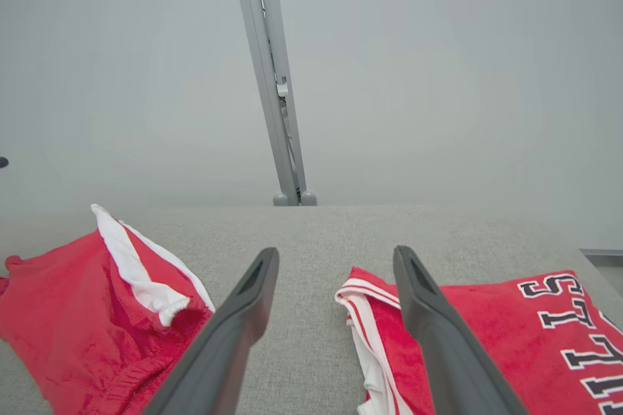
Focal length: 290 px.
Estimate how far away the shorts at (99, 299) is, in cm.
24.6
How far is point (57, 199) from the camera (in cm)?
78.0
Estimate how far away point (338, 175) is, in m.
0.672
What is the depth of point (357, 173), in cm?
66.1
